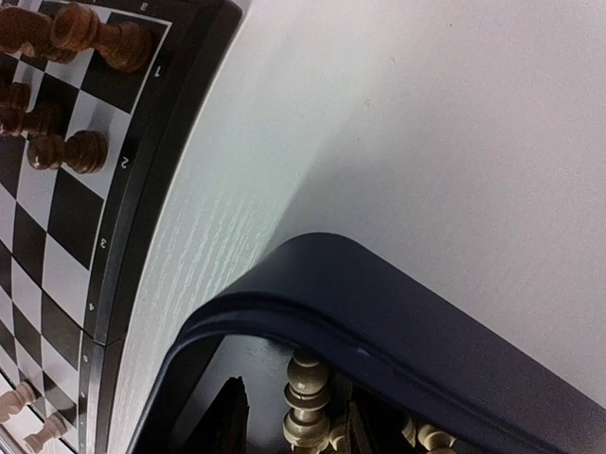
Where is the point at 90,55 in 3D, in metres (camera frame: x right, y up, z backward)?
(-0.077, 0.064, -0.093)

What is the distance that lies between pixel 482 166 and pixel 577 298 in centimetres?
6.0

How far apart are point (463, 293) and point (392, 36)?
0.083m

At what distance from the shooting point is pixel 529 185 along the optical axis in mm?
82

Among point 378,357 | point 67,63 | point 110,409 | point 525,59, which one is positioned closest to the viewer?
point 378,357

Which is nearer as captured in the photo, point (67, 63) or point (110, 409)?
point (67, 63)

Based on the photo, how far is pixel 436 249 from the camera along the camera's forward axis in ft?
0.303

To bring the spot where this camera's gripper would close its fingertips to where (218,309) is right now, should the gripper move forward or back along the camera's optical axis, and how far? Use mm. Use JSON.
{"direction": "back", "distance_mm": 42}

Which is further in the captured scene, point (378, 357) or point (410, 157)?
point (410, 157)

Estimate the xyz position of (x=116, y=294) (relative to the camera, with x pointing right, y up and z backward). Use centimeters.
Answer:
(-7.0, -2.6, -11.2)

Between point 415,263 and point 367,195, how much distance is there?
0.084 feet

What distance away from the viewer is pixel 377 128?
3.57 inches

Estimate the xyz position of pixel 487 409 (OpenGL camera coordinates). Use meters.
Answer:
(0.033, -0.032, -0.044)

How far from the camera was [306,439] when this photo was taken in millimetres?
96

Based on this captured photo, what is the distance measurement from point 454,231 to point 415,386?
0.059 metres

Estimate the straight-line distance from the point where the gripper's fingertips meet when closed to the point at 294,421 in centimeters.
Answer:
1.5

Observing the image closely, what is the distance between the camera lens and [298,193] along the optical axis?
3.94 inches

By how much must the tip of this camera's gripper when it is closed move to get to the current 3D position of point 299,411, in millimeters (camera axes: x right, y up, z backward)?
(2, -9, -3)

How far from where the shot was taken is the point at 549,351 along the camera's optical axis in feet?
0.285

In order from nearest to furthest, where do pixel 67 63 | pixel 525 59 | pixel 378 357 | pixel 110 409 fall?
pixel 378 357 < pixel 525 59 < pixel 67 63 < pixel 110 409

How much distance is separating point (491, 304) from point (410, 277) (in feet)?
0.099

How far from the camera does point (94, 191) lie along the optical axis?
0.336 ft

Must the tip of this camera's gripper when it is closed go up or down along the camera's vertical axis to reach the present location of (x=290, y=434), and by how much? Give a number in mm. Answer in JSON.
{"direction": "down", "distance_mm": 20}

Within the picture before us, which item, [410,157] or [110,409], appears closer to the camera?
[410,157]

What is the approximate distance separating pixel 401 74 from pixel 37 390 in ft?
0.864

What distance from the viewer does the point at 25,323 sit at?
0.135 metres

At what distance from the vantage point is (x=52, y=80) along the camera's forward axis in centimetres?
10.0
